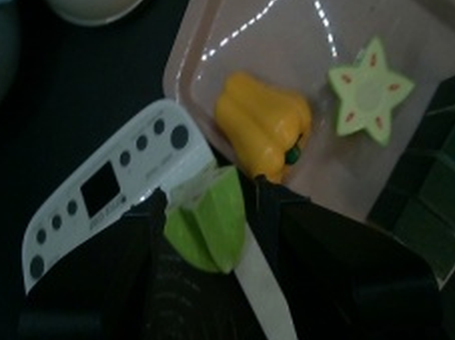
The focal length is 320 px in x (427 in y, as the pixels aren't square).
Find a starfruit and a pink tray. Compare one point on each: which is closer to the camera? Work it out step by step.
Starfruit: pixel (367, 89), depth ≈ 19.0 cm
Pink tray: pixel (283, 3), depth ≈ 22.6 cm
Depths: 19.0 < 22.6
Answer: starfruit
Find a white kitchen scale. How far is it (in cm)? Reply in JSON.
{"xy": [105, 193], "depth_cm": 21.1}
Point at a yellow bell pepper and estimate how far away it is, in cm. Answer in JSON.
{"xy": [265, 125], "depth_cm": 18.7}
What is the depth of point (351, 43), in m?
0.218
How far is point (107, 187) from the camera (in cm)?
21.2
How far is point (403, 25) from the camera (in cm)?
21.3
